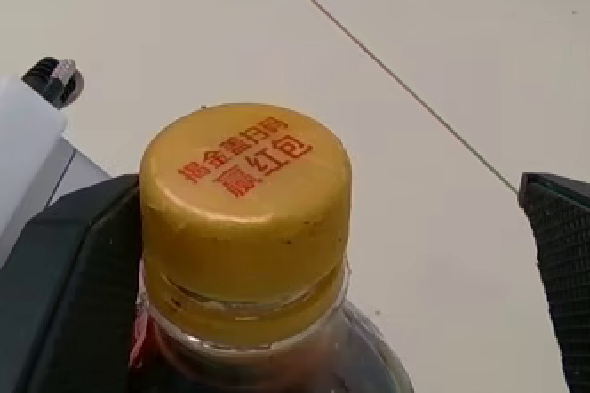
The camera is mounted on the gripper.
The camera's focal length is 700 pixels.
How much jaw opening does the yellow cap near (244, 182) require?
approximately 1.0 inches
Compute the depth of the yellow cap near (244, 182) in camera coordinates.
approximately 3.4 inches
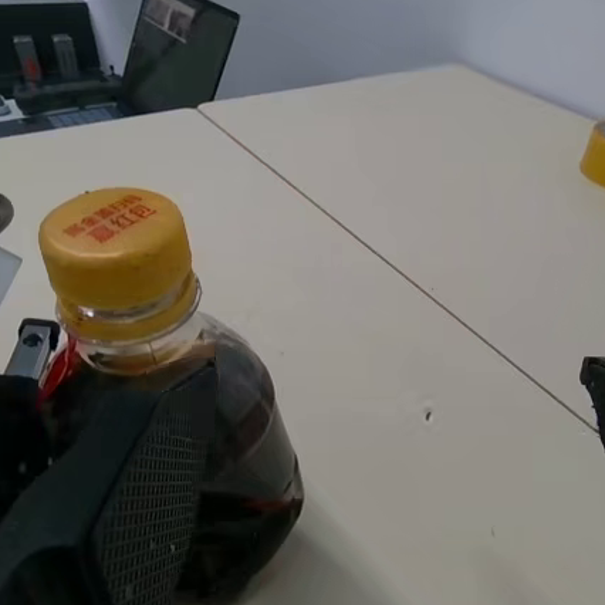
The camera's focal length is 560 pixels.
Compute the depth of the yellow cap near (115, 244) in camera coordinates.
approximately 4.4 inches
